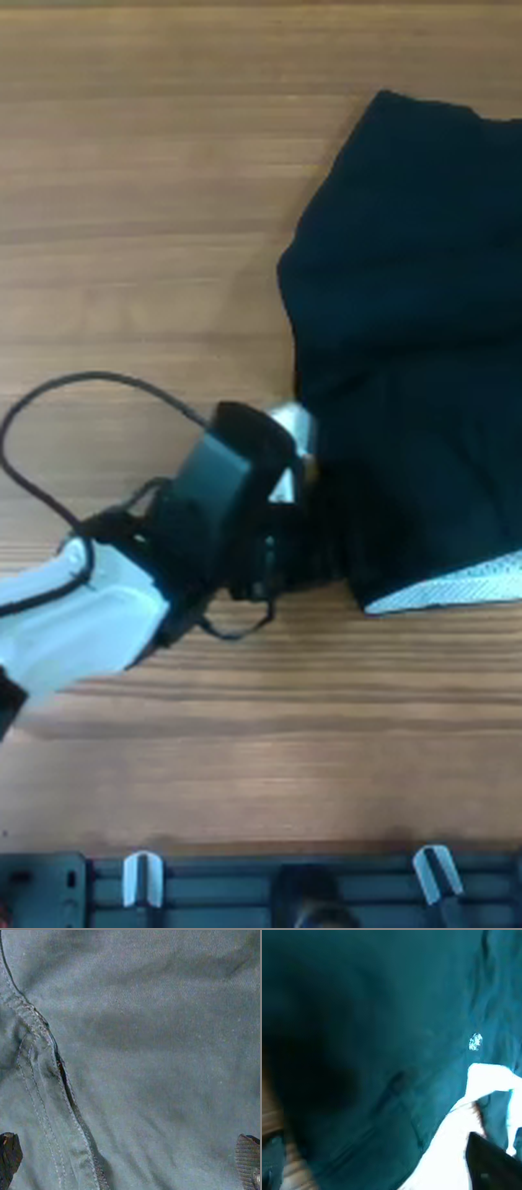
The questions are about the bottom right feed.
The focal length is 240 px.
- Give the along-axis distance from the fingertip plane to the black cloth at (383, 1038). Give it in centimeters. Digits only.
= 5.9
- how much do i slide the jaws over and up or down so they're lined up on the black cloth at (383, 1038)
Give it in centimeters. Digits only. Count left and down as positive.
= -0.5, -2.3
